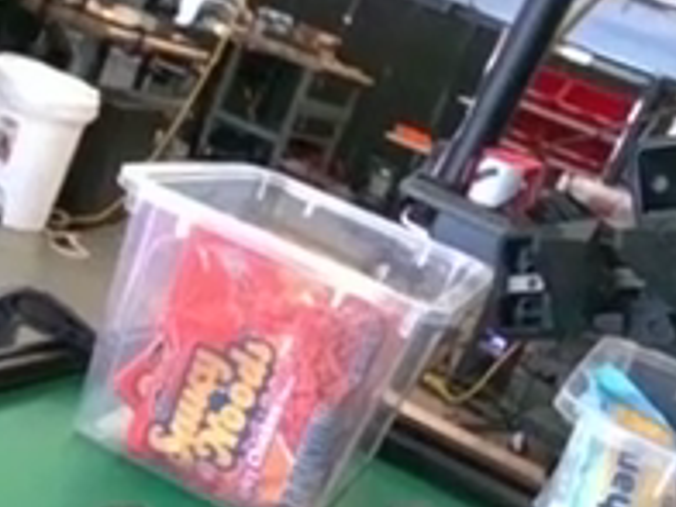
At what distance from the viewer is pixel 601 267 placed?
0.61 m

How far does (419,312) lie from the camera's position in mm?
545

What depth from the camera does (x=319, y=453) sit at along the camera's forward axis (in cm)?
56.9

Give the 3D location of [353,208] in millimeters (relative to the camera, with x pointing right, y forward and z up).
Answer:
(7, 769, 29)

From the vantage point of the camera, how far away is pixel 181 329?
57.3 cm

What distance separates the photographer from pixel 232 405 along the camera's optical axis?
1.885ft

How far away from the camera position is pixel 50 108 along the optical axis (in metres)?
4.12

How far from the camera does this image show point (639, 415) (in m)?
0.49

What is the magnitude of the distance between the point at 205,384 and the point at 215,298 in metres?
0.05

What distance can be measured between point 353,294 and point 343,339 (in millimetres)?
24

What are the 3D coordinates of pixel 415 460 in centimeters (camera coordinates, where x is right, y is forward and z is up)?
(5.2, 79.0, -14.6)

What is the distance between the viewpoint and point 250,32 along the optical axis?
17.041 ft

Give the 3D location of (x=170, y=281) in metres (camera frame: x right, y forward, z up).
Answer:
(-0.087, 0.568, -0.014)

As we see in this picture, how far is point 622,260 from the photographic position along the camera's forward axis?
56.2cm
